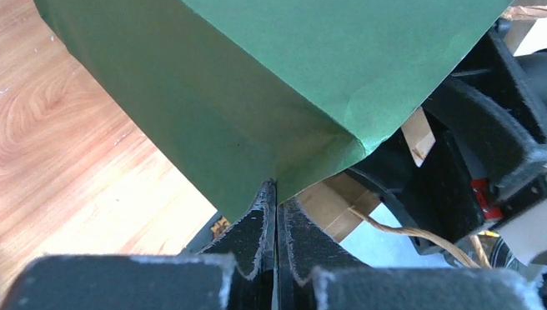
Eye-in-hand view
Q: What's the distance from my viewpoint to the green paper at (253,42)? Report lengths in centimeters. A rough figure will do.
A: Somewhere near 11 centimeters.
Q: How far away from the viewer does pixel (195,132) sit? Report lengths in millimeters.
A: Close to 167 millimeters.
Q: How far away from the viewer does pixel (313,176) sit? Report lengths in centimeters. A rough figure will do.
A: About 12 centimeters from the camera.
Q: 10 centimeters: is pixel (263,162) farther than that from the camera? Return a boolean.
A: true
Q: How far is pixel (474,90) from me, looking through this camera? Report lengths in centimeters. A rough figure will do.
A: Around 12 centimeters.
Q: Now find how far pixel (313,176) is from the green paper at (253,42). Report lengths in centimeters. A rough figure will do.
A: Somewhere around 5 centimeters.
